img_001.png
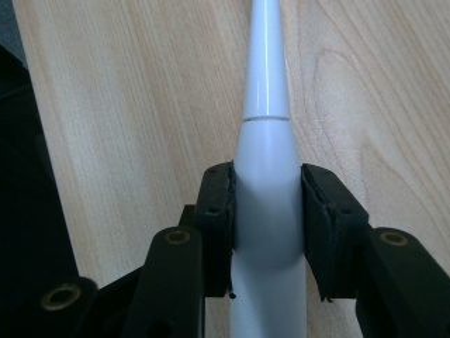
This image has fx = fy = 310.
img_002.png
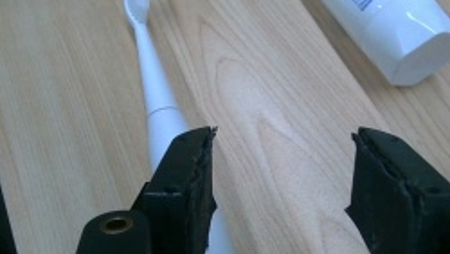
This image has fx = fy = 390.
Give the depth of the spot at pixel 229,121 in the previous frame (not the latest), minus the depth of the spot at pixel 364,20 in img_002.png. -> -0.050 m
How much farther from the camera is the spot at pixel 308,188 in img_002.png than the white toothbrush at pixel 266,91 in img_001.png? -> 0.085 m
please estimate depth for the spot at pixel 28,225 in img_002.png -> Around 0.186 m
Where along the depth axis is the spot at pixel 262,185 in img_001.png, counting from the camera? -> Around 0.088 m
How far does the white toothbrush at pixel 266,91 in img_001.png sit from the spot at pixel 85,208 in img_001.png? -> Around 0.092 m
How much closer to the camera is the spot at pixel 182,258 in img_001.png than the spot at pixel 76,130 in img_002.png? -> 0.141 m
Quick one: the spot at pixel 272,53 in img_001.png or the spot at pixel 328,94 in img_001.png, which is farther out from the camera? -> The spot at pixel 328,94 in img_001.png
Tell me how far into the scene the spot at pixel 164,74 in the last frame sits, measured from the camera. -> Around 0.201 m
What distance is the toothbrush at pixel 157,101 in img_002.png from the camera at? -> Around 0.186 m
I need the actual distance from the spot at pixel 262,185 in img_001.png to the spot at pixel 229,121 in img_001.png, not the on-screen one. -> Around 0.046 m
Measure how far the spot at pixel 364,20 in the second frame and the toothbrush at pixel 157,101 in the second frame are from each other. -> Around 0.103 m
